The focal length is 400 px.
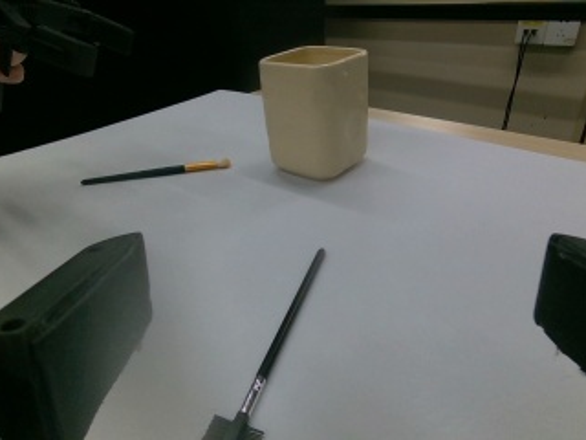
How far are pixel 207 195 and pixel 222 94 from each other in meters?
0.382

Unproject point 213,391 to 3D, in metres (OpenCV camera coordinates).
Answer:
(-0.041, 0.088, 0.204)

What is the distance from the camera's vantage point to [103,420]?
197 millimetres

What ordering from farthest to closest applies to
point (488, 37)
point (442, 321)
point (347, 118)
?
point (488, 37), point (347, 118), point (442, 321)

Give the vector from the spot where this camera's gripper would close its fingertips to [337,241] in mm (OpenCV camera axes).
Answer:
(22, 8, 191)

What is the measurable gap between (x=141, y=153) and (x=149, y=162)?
38mm

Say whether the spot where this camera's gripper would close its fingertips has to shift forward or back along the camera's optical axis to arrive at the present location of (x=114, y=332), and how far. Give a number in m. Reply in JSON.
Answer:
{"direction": "back", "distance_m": 0.036}

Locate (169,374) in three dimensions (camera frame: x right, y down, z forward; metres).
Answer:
(-0.066, 0.083, 0.215)

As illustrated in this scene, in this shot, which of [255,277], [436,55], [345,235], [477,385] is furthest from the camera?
[436,55]

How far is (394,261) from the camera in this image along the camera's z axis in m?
0.277

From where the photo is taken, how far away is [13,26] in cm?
28.2

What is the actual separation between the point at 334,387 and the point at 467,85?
149.7 centimetres

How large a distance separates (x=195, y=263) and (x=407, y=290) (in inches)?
6.04

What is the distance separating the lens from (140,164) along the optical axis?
46.7cm

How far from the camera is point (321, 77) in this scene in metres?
0.330

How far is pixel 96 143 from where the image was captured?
1.761 feet

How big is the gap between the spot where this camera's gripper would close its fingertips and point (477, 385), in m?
0.133

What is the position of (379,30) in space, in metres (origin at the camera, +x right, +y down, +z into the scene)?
(0.346, -0.751, 1.556)

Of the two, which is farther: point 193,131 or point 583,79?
point 583,79

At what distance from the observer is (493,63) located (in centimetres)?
134.4

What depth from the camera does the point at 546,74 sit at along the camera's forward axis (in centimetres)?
126.0

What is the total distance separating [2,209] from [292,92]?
306 mm

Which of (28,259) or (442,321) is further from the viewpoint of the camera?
(28,259)

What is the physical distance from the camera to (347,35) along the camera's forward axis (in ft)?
5.447

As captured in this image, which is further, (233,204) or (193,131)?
(193,131)

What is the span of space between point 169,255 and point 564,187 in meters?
0.339

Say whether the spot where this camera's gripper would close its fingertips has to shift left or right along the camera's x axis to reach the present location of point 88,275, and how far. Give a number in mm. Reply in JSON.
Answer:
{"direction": "left", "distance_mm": 48}
